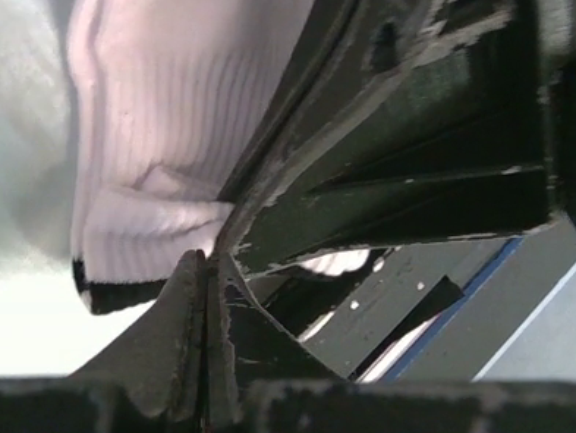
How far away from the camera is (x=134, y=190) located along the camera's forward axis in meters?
0.15

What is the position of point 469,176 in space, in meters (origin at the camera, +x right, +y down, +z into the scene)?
(0.042, -0.009, 0.152)

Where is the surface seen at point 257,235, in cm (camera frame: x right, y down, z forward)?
(-0.8, 0.5, 15.5)

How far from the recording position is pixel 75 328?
17.0 cm

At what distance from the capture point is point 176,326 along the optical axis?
0.315 ft

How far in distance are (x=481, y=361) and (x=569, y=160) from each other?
22.1cm

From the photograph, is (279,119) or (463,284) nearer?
(279,119)

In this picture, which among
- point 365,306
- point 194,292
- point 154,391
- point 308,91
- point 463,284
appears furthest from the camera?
point 463,284

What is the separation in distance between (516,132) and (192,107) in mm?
73

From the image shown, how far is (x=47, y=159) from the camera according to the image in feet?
0.47

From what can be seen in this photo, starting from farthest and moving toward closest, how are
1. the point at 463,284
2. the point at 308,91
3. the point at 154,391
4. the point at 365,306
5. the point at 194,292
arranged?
the point at 463,284 > the point at 365,306 > the point at 308,91 > the point at 194,292 > the point at 154,391

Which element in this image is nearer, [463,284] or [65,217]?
[65,217]

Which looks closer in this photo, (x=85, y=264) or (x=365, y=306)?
(x=85, y=264)

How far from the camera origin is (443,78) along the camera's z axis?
126 millimetres

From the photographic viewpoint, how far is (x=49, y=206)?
0.15 meters

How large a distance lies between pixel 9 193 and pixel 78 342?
5.2 cm

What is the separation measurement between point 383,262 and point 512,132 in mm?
117

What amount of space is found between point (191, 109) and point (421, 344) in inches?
6.90

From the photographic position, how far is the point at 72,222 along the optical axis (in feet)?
0.51

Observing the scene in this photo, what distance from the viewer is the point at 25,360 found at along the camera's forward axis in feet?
0.54

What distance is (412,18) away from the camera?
0.334 ft

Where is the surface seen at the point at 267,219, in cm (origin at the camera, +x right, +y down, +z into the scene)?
(-0.5, 0.1, 15.1)
